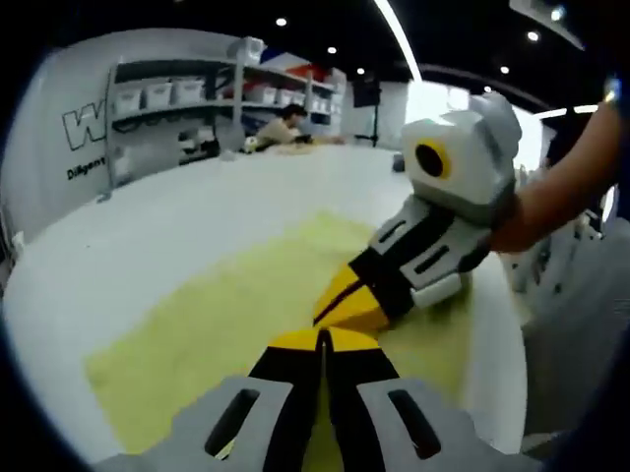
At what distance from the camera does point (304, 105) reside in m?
3.074

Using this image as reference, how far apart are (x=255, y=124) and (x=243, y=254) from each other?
3486 mm

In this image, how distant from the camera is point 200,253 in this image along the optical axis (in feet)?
0.728

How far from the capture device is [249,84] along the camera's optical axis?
8.363 feet

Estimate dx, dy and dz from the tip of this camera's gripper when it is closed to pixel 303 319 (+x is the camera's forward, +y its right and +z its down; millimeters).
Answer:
(24, -10, 12)

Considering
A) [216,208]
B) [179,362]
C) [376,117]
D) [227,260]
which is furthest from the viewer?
[376,117]

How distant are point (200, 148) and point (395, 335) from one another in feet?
7.991

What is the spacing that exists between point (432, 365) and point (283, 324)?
11.3 cm

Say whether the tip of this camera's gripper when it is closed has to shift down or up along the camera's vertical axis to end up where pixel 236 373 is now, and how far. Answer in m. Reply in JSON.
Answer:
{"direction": "down", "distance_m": 0.035}

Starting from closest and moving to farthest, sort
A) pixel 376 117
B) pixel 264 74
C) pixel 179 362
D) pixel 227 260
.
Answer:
pixel 179 362
pixel 227 260
pixel 376 117
pixel 264 74

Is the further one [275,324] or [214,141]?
[214,141]

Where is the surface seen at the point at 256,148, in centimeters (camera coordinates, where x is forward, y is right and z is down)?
(109.5, -36.5, -50.3)

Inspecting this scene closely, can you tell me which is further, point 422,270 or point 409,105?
point 409,105

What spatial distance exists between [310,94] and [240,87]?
1501mm

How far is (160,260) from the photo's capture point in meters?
0.202

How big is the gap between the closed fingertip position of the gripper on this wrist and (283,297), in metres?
0.051

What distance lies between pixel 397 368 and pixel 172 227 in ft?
1.136

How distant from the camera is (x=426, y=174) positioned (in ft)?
0.397

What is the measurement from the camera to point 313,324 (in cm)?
13.9

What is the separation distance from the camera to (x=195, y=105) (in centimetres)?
154.4

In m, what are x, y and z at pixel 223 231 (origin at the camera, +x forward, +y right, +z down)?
(0.270, -0.133, -0.006)

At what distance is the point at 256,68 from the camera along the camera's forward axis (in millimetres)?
1996

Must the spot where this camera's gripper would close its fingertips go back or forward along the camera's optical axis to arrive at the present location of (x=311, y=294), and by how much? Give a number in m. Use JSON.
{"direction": "forward", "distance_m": 0.048}

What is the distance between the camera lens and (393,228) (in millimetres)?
155

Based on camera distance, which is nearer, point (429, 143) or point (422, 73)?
point (429, 143)

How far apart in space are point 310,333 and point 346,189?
0.398 metres

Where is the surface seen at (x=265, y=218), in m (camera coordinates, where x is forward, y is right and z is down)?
(0.310, -0.083, -0.026)
